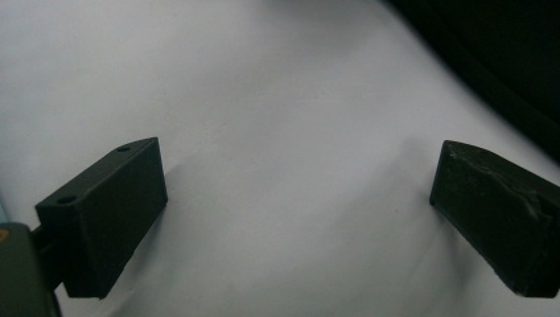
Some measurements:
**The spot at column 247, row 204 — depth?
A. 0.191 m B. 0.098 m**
B

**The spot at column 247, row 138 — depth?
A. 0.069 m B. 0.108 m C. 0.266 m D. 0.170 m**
B

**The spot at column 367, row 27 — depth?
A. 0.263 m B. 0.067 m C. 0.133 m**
C

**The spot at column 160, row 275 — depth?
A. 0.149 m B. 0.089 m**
B

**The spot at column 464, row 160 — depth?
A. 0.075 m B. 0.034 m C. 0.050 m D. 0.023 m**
A

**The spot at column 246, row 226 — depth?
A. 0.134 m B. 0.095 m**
B

